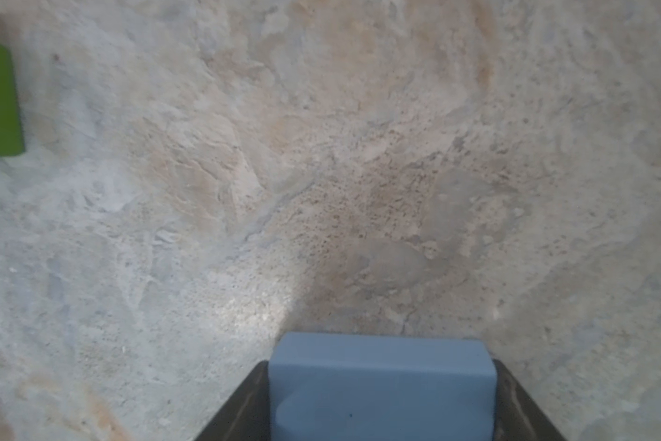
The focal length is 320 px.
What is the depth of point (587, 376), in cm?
9.7
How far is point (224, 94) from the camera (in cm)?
9.0
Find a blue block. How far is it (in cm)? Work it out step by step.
Location: (369, 396)
Endpoints: (270, 395), (494, 395)
Apparent size = 494 - 270 = 224 px
True size ≈ 5.8 cm
Depth = focal length * true size / apparent size = 320 * 5.8 / 224 = 8.3 cm
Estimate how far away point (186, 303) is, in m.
0.099
